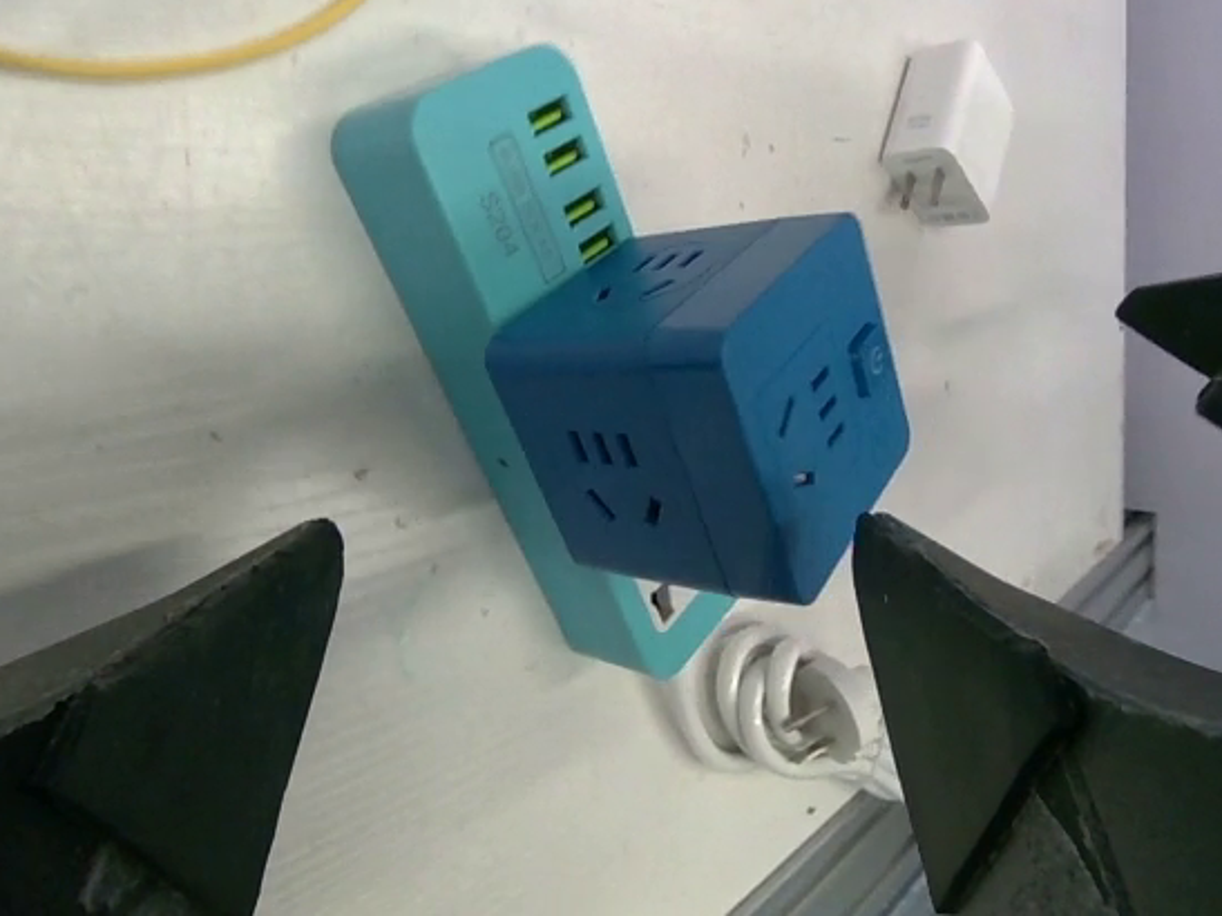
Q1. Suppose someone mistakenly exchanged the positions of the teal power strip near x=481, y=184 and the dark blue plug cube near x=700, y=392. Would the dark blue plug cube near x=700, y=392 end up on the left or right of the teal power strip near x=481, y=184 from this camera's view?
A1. left

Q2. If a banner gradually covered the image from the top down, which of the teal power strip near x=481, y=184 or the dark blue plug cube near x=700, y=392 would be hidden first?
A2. the teal power strip

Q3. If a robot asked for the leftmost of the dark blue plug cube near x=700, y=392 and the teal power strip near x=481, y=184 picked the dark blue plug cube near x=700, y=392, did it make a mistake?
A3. yes

